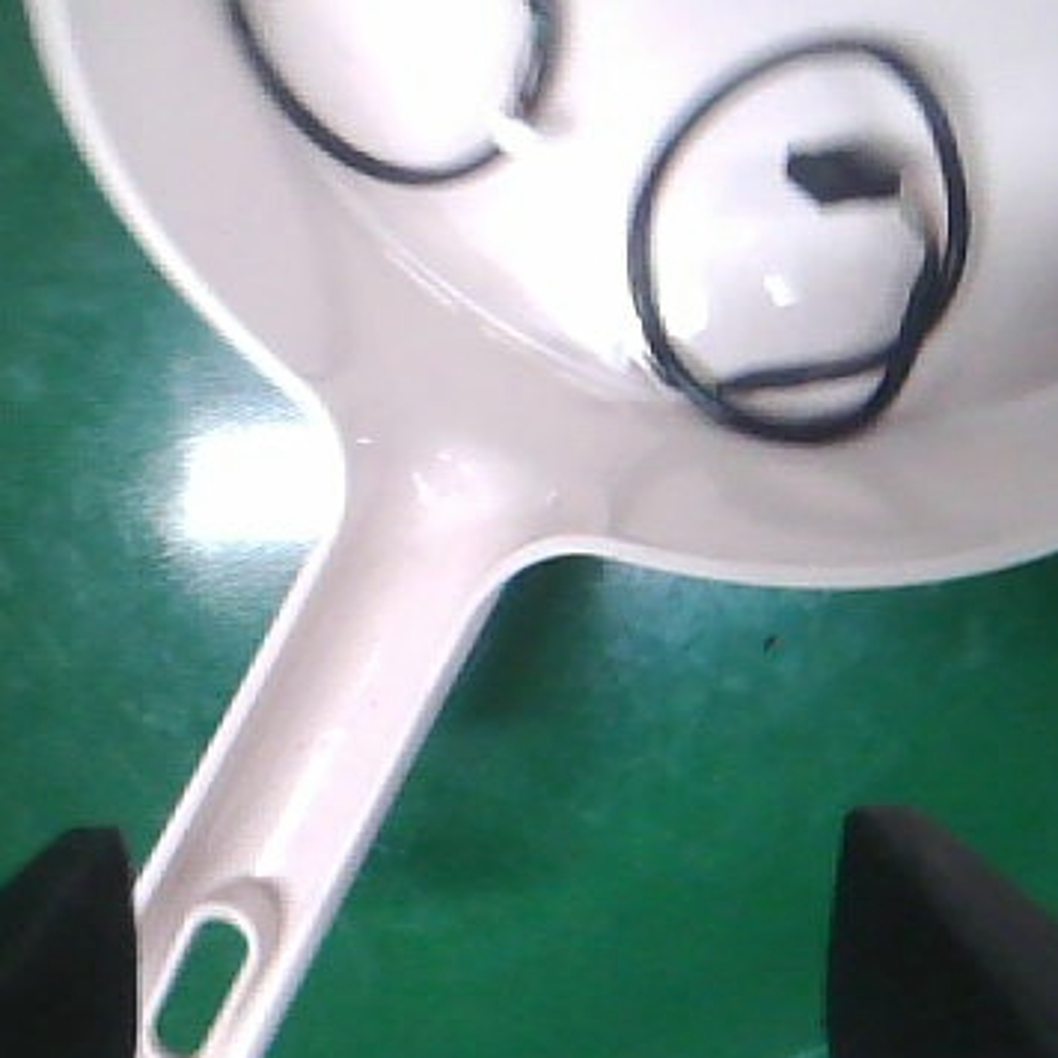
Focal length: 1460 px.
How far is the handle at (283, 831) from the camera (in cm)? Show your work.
True size ≈ 2.9 cm
Endpoints: (189, 784), (354, 867)
Size in pixels = sqrt((354 - 189)^2 + (867 - 784)^2) = 185 px
Depth = focal length * true size / size in pixels = 1460 * 2.9 / 185 = 22.9 cm
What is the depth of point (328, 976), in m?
0.328
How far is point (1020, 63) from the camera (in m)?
0.250
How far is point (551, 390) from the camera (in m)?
0.270
